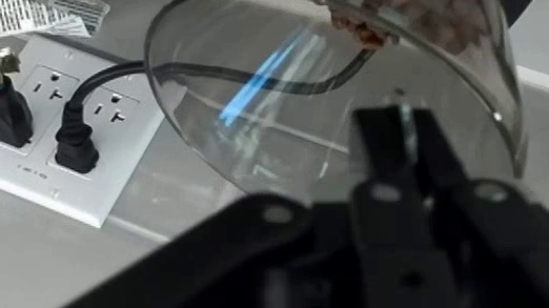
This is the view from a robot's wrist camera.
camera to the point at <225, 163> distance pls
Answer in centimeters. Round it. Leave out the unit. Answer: 29
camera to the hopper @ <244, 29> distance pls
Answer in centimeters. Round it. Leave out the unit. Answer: 25
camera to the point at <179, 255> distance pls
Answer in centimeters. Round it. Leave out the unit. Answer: 11
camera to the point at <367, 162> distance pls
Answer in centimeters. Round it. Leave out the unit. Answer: 15
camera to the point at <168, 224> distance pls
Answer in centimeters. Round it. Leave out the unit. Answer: 47
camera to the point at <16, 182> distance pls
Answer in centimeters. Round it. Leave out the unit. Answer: 48
